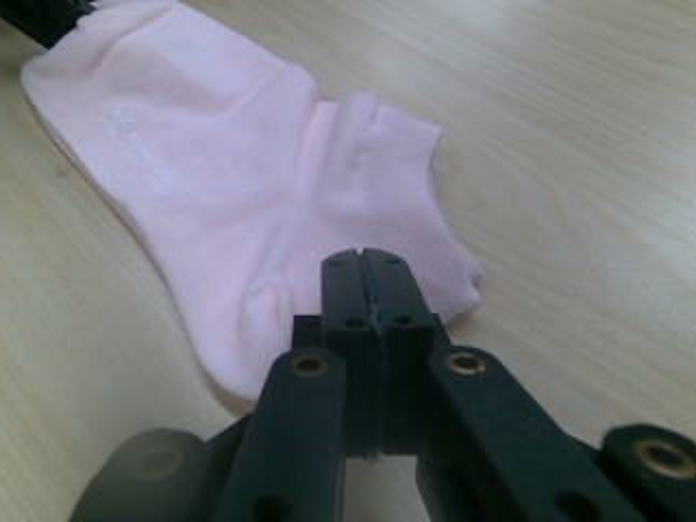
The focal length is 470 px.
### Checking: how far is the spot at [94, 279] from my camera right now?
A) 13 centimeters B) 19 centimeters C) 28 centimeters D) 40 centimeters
A) 13 centimeters

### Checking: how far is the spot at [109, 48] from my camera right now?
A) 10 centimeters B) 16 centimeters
B) 16 centimeters

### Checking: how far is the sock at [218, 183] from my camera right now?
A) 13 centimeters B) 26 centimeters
A) 13 centimeters

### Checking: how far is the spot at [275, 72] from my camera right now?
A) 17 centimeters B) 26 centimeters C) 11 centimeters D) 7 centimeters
A) 17 centimeters

